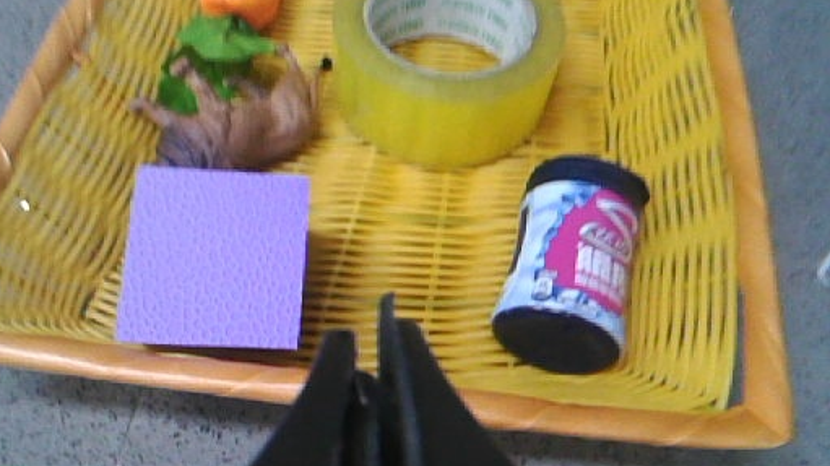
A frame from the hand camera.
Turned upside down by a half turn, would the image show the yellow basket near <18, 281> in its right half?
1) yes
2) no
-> 1) yes
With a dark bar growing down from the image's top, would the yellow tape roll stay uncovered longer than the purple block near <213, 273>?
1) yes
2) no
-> 2) no
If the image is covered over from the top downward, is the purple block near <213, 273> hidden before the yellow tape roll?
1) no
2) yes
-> 1) no
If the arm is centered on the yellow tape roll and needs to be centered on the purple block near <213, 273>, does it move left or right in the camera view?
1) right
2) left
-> 2) left
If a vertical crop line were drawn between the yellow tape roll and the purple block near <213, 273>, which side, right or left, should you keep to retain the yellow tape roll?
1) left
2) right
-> 2) right
